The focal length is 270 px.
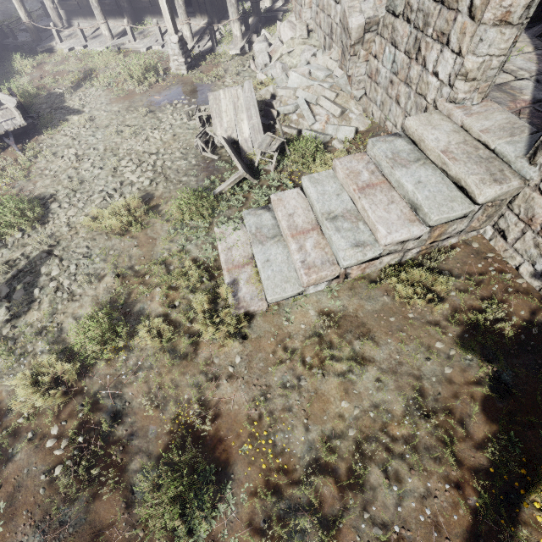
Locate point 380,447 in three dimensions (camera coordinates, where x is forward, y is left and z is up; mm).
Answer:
(4055, -1641, -2642)

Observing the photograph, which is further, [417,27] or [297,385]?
[417,27]

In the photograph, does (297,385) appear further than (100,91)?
No

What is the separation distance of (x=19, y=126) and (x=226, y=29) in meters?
10.3

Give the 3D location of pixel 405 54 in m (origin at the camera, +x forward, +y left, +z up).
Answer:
(6.07, -3.01, 4.85)

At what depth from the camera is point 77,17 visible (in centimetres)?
1481

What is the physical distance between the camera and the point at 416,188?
4773 millimetres

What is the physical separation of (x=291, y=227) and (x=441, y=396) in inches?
152

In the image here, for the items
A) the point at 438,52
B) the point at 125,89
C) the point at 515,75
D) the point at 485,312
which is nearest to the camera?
the point at 485,312

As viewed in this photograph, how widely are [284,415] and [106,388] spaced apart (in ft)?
10.6

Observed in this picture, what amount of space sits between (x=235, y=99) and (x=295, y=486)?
9461mm

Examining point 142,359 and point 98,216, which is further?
point 98,216

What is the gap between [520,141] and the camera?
176 inches

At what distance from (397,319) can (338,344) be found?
114 cm

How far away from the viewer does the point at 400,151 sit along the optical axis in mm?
5359

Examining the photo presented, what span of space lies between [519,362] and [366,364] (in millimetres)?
2207

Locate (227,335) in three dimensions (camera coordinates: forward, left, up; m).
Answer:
(5.21, 0.84, -1.25)

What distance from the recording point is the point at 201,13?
13.4 metres

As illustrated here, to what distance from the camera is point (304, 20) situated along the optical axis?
10.3m

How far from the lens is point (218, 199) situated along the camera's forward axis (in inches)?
271

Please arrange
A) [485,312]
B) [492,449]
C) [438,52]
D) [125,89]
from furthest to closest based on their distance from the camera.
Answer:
[125,89], [438,52], [485,312], [492,449]

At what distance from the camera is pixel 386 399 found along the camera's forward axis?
430 cm

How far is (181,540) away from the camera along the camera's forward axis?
3.88 meters
